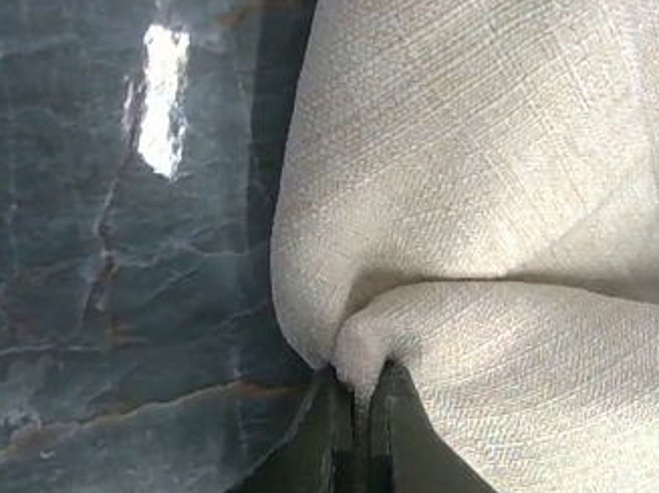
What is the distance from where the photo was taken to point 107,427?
5.24 inches

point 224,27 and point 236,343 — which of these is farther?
point 236,343

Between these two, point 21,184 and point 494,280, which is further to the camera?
point 494,280

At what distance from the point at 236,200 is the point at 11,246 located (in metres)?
0.034

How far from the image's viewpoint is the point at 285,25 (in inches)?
4.81

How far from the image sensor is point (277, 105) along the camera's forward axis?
0.414 feet

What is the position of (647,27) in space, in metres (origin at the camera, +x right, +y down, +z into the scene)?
(0.061, -0.042, 0.150)

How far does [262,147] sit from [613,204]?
76 millimetres

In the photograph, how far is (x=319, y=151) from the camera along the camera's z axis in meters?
0.127

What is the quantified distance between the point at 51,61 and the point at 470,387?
0.090m

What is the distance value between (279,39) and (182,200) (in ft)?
0.094

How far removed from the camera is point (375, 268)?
0.452 ft

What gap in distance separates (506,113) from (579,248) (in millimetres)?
40

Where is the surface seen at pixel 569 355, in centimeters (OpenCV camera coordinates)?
(4.8, 2.2, 15.3)

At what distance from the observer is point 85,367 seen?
0.417 feet

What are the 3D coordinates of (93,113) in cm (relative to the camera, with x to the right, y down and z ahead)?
(-3.3, -1.8, 11.3)

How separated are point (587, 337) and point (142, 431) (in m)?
0.087

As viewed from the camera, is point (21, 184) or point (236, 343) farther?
point (236, 343)

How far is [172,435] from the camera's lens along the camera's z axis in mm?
140

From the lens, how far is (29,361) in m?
0.122

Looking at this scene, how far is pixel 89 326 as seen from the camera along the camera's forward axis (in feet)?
0.410
